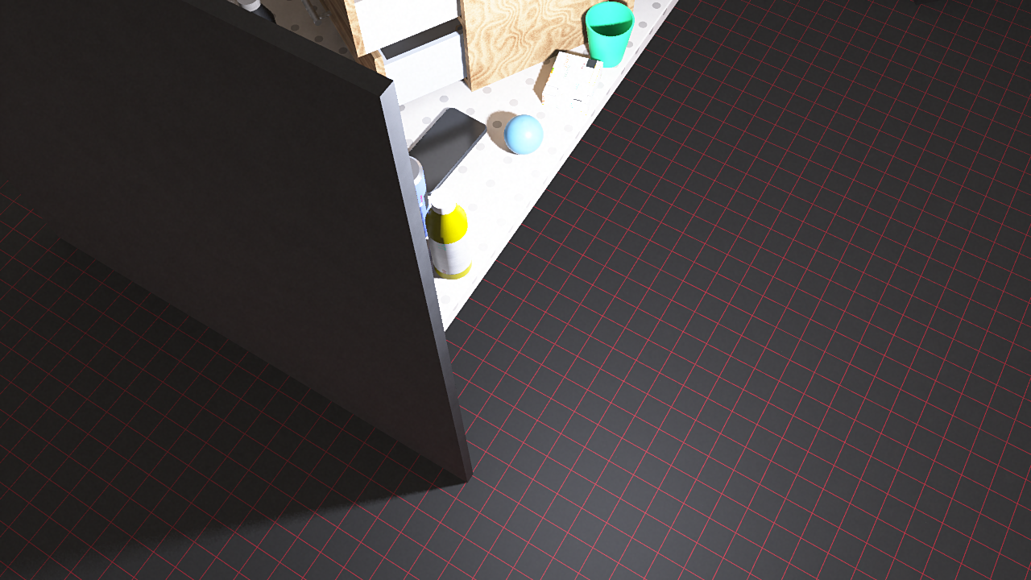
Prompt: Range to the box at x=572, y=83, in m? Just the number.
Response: 1.34

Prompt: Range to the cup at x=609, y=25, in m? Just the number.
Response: 1.38

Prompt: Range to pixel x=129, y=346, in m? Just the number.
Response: 1.89

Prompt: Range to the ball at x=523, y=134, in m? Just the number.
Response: 1.27

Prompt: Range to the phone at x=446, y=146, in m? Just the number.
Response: 1.32

